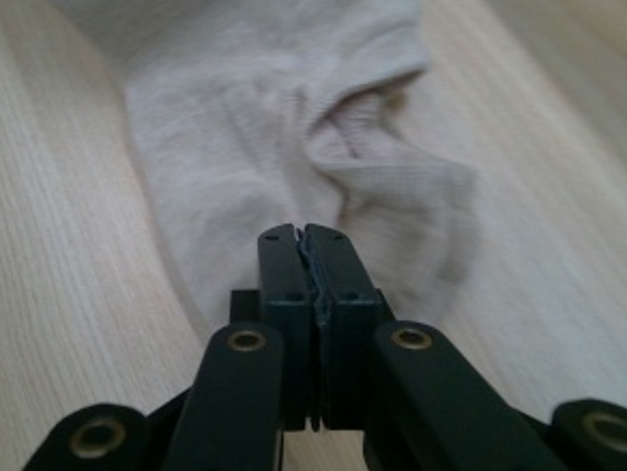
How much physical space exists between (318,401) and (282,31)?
0.348 ft

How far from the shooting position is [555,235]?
0.135 meters

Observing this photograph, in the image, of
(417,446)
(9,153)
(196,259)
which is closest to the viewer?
(417,446)

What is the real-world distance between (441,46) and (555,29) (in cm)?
3.5

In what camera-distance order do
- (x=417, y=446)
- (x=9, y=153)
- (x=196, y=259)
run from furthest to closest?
(x=9, y=153), (x=196, y=259), (x=417, y=446)

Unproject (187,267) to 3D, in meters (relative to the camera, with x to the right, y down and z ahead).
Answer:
(-0.033, 0.008, 0.120)

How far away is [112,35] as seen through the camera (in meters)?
0.134

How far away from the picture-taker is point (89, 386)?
4.73 inches

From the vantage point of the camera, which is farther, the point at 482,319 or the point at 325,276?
the point at 482,319

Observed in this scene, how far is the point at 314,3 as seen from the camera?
131mm

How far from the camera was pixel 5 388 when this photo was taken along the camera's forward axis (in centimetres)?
11.9

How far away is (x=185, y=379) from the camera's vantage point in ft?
0.399

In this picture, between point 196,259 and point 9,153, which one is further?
point 9,153

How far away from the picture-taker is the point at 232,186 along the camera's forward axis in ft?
0.389

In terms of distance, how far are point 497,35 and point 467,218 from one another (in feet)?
0.201

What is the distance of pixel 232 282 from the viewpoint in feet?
0.368

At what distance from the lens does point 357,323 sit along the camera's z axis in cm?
6.7

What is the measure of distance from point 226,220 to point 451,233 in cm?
6.1

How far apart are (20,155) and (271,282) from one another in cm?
11.3

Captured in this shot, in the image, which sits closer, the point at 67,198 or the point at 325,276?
the point at 325,276

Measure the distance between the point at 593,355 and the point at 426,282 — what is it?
46 mm

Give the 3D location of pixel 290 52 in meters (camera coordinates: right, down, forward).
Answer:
(-0.007, -0.053, 0.134)

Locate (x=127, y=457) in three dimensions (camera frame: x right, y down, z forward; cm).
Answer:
(-2.1, 2.5, 4.9)
